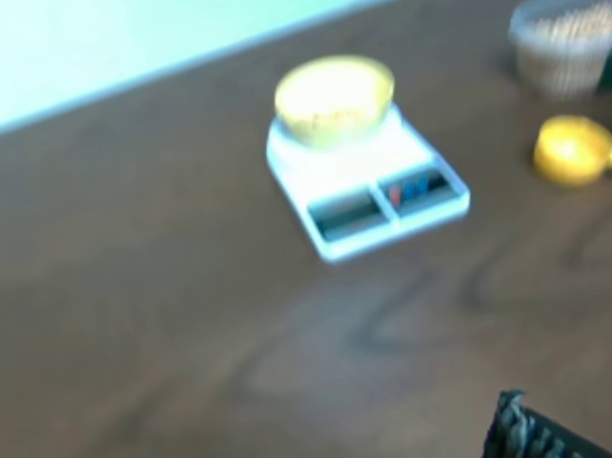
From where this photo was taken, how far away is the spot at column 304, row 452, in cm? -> 39.0
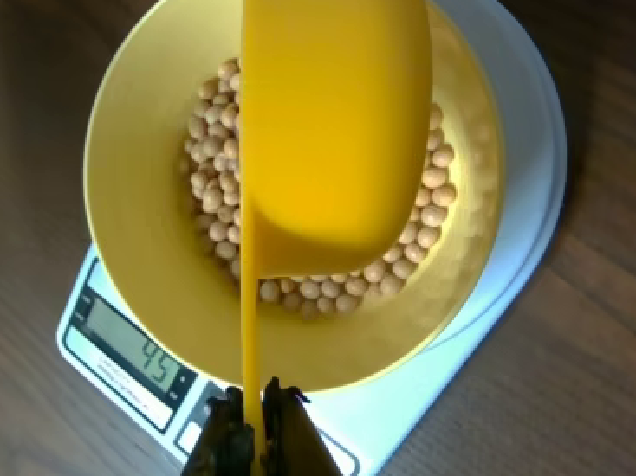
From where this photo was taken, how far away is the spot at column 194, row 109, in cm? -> 18.7
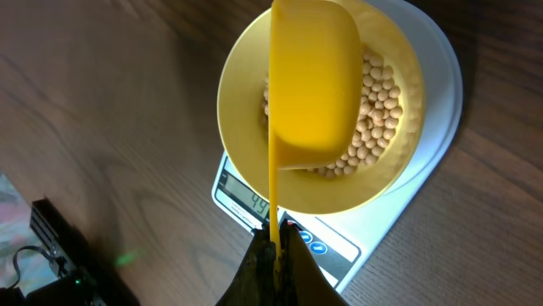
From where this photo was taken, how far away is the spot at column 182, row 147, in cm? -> 31.8
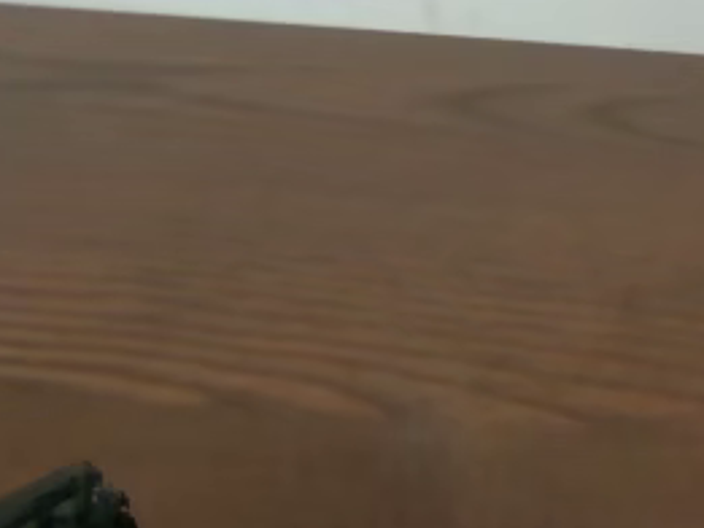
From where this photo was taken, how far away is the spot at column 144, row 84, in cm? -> 53.9
